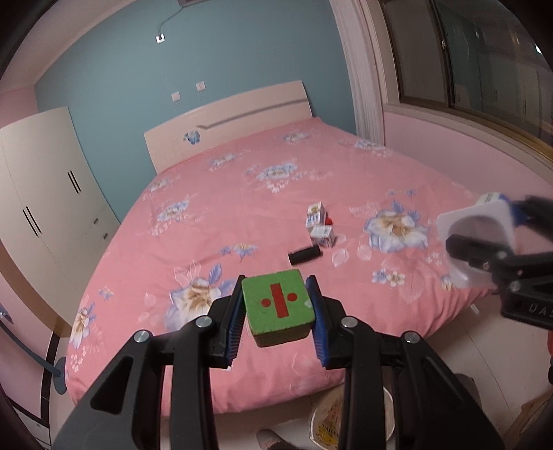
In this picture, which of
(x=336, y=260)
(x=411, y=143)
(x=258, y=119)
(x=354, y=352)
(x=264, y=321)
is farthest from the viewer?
(x=258, y=119)

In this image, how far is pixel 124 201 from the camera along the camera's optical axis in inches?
82.95

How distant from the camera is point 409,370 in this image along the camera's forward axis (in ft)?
0.162

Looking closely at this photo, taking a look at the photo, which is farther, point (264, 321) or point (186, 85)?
point (186, 85)

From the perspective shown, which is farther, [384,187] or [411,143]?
[411,143]

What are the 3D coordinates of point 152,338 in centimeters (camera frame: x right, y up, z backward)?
(-5.0, -4.3, -6.6)

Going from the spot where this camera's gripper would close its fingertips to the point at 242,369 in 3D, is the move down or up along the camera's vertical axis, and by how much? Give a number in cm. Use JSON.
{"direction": "down", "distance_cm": 23.7}

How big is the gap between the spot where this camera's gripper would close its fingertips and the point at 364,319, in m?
0.320

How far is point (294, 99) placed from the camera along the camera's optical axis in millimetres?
1927

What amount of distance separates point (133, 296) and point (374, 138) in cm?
232.5

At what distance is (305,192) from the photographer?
0.848 meters

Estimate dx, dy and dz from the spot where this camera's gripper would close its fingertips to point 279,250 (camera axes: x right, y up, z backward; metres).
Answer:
(0.003, -0.025, -0.484)

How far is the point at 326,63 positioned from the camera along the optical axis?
175.3cm

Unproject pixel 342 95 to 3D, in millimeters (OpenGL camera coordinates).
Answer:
(715, 1517, -1967)

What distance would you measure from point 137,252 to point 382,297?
957 millimetres

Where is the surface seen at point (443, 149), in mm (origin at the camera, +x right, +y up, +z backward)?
(1289, 632, -1192)

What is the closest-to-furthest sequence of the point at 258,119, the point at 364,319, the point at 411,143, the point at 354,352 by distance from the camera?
the point at 354,352
the point at 364,319
the point at 411,143
the point at 258,119

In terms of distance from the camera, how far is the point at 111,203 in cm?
207.2

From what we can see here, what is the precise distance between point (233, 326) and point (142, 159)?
8.237 feet

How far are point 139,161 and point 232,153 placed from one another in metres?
1.215

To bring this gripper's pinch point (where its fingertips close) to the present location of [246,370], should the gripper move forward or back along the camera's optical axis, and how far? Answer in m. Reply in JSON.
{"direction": "forward", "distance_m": 0.213}

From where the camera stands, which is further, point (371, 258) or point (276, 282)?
point (371, 258)

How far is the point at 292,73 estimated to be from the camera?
1.789m

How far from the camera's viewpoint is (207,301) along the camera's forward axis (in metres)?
0.530

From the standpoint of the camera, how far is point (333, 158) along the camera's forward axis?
3.531 ft

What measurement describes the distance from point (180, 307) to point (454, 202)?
96.0cm

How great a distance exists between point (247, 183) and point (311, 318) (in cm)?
103.7
